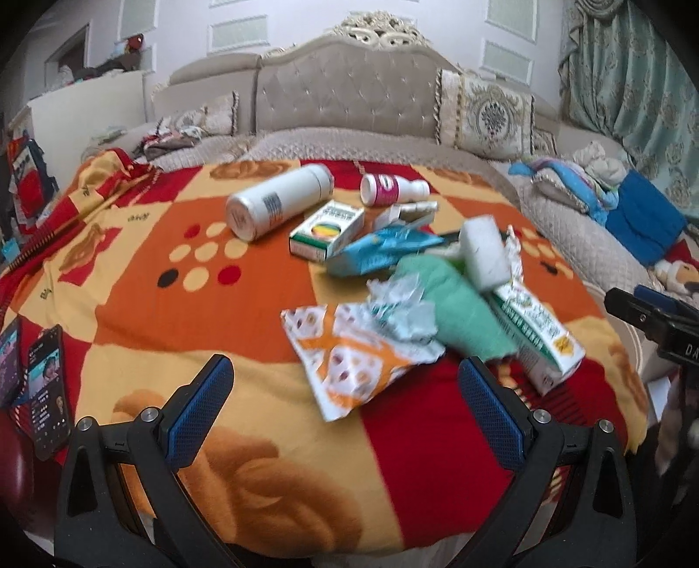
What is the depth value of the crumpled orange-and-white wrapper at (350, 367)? Around 141 mm
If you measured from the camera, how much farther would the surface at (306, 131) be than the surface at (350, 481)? Around 1161 mm
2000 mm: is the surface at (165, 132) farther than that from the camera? No
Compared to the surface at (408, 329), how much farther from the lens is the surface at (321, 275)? Around 101 mm
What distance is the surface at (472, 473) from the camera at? Around 139 mm
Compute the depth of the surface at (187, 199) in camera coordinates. Around 420 mm
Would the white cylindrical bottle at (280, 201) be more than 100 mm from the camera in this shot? Yes
